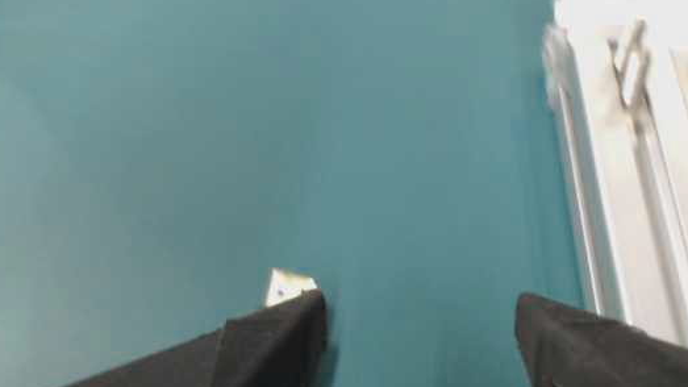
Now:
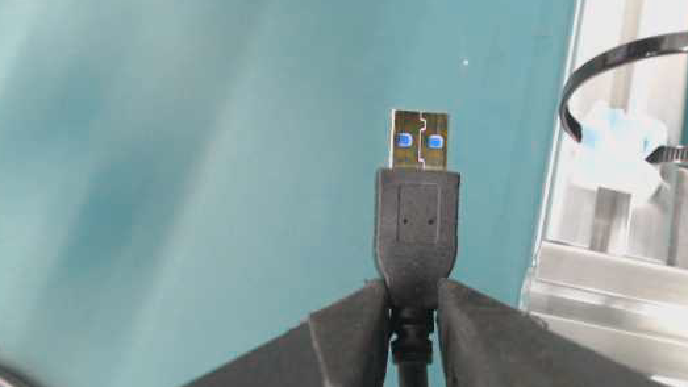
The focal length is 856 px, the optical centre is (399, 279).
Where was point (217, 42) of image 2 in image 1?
out of view
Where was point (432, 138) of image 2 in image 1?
moved
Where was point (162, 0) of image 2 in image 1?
out of view
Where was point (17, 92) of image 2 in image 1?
out of view
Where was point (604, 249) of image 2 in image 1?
out of view
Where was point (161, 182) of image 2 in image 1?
out of view
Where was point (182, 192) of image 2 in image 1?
out of view
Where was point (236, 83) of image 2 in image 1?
out of view
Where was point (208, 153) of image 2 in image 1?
out of view
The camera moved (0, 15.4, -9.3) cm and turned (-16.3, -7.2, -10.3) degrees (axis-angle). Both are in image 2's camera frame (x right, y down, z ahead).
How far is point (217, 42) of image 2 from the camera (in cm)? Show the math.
Match in image 1: out of view, so can't triangulate
Estimated depth ≈ 25.8 cm
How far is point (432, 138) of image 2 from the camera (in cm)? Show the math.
Match in image 1: it moved, so can't triangulate
Estimated depth ≈ 16.6 cm
